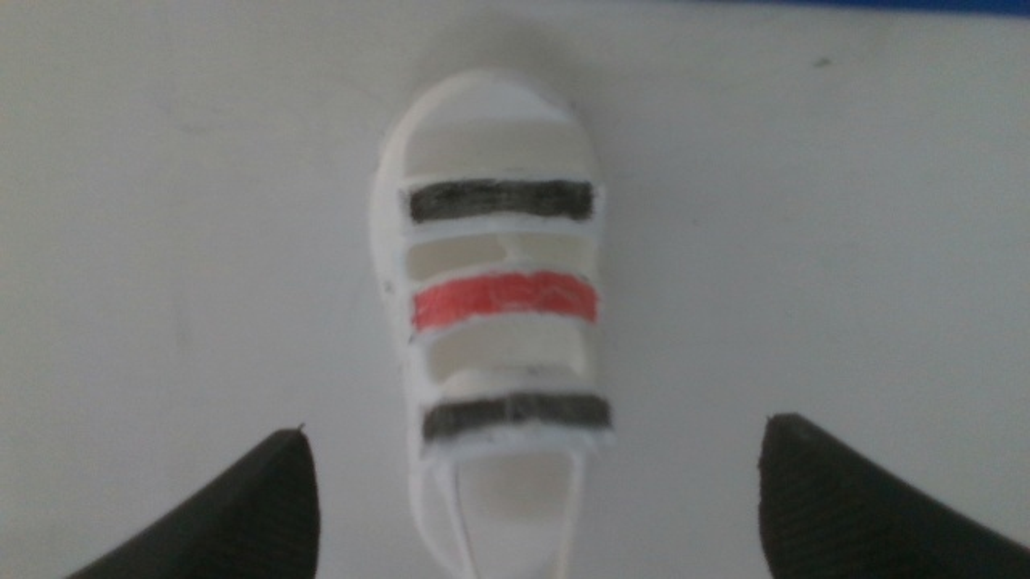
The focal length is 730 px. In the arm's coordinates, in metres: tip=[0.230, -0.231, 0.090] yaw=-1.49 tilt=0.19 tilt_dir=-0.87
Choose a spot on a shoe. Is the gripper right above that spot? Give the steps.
Shoe: at (501, 322)
Going straight down, the gripper lands at: (516, 395)
Gap right in the picture ≈ -0.001 m
Gap up in the picture ≈ 0.014 m
Picture right, in the arm's axes = (cos(yaw), sin(yaw)) = (cos(-1.49), sin(-1.49)) = (0.081, -0.997)
Picture up, in the arm's axes = (-sin(yaw), cos(yaw)) = (0.997, 0.081)
Move = gap right * picture right + gap up * picture up = -0.001 * (0.081, -0.997) + 0.014 * (0.997, 0.081) = (0.014, 0.002) m
Target = tip + move = (0.230, -0.231) + (0.014, 0.002) = (0.244, -0.229) m
Distance to move = sqrt(0.014^2 + 0.002^2) = 0.014 m
Lined up (within 0.02 m)? 0.014 < 0.02, so yes
